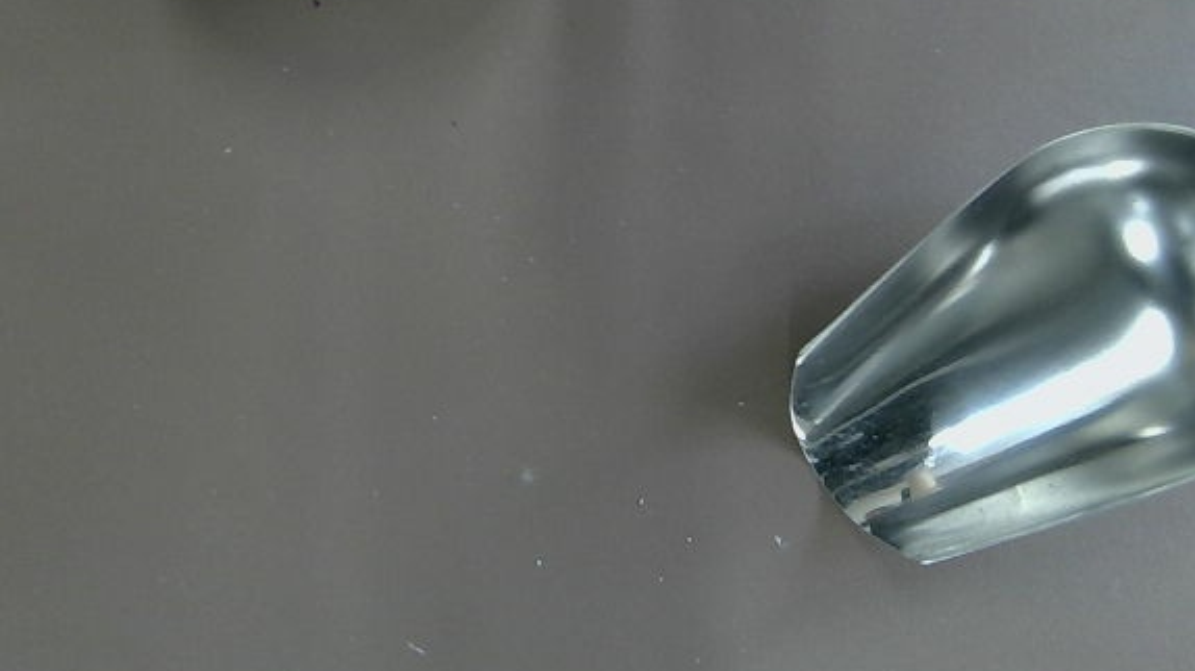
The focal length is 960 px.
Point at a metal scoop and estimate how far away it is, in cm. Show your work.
Location: (1108, 326)
Edge pixels: (1022, 161), (1134, 497)
Apparent size = √((1134 - 1022)² + (497 - 161)²) = 354 px
Real size ≈ 10.3 cm
Distance from the camera = focal length × real size / apparent size = 960 × 10.3 / 354 = 27.9 cm
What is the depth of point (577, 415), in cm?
31.2
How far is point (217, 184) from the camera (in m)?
0.329
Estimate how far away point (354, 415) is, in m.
0.317
